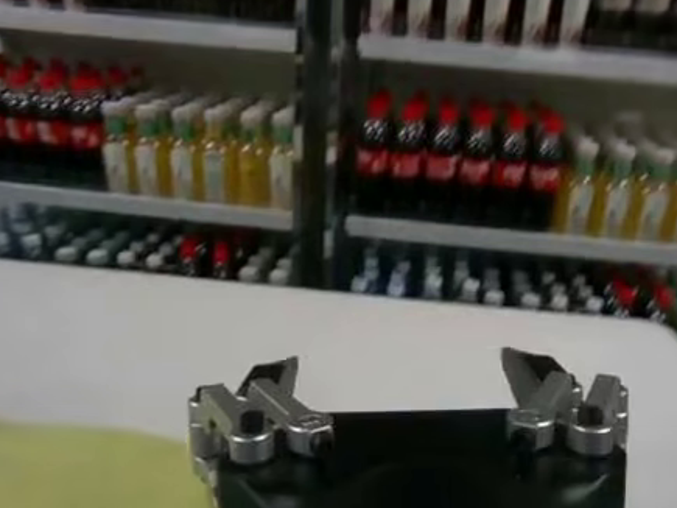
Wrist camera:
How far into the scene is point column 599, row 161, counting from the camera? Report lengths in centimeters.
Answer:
101.0 centimetres.
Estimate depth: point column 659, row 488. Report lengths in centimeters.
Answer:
34.5 centimetres.
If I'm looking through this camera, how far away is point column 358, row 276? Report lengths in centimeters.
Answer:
119.3 centimetres.
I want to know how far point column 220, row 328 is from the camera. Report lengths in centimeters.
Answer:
53.2 centimetres.
